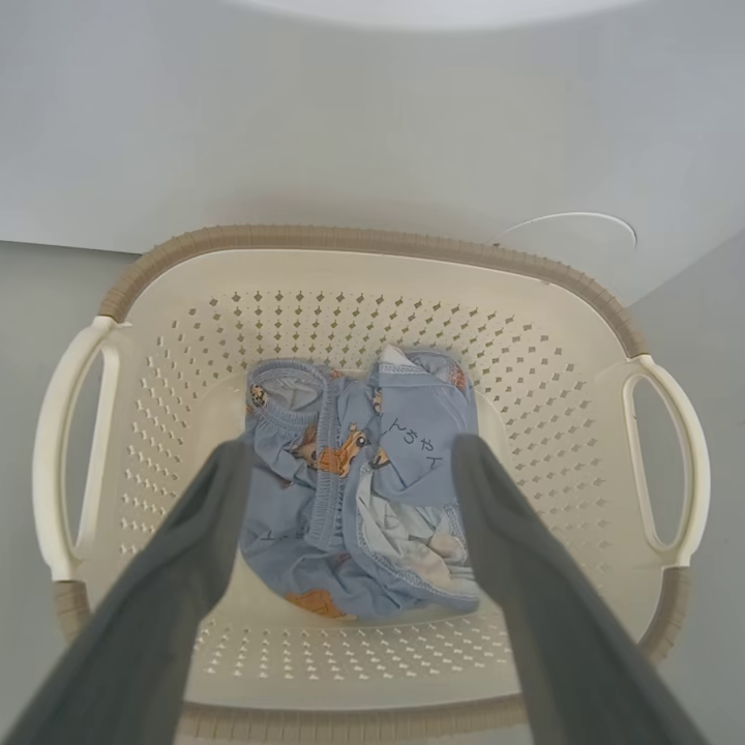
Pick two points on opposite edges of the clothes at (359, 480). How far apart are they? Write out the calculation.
True size ~ 15.0 cm
Edge pixels: (358, 378), (361, 621)
Size in pixels = sqrt((361 - 358)**2 + (621 - 378)**2) = 243 px
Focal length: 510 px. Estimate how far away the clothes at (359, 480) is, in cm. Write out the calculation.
Depth = focal length * true size / size in pixels = 510 * 15.0 / 243 = 31.5 cm
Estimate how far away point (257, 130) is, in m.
0.245
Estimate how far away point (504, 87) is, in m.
0.220
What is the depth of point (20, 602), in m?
0.298
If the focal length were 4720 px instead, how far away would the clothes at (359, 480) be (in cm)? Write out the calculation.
Depth = focal length * true size / size in pixels = 4720 * 15.0 / 243 = 291.4 cm
